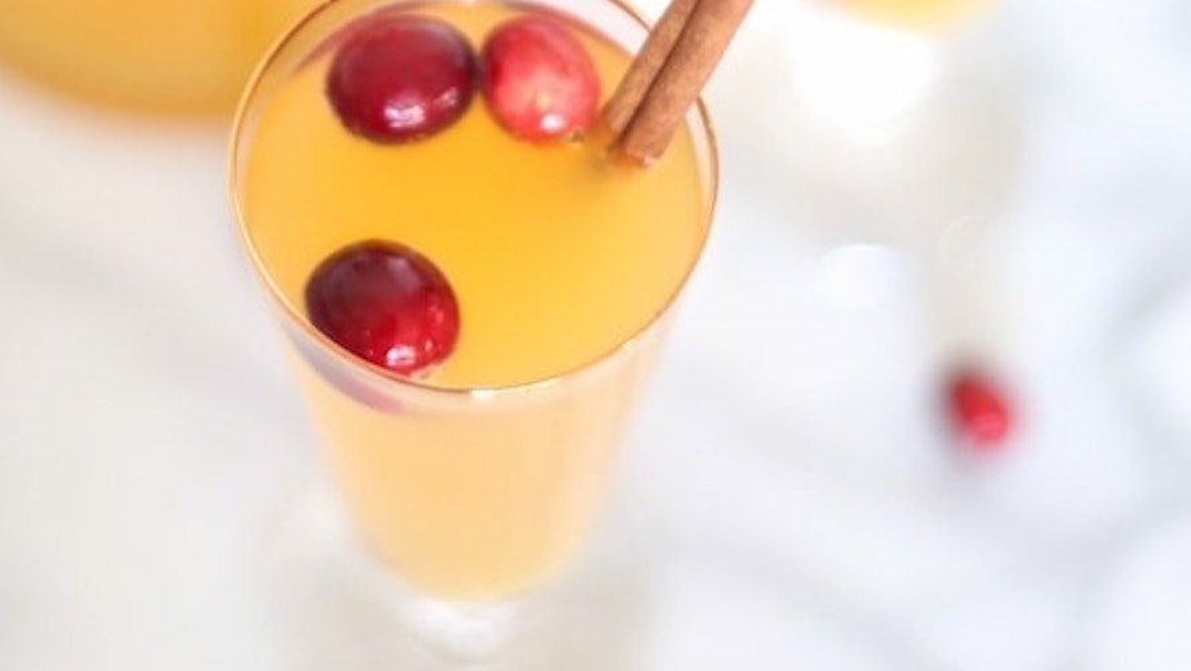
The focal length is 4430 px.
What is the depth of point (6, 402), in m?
0.62
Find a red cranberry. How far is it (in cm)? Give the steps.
Pixel: (386, 306)
Edge pixels: (313, 272), (452, 340)
Apparent size = √((452 − 313)² + (340 − 272)²) = 155 px
Actual size ≈ 1.9 cm
Depth = focal length × actual size / apparent size = 4430 × 1.9 / 155 = 54.3 cm
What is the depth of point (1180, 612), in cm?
60.2
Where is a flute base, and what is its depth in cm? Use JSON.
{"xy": [461, 667], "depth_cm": 61.7}
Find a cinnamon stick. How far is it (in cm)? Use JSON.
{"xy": [705, 12], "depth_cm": 51.7}
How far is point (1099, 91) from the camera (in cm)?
65.1
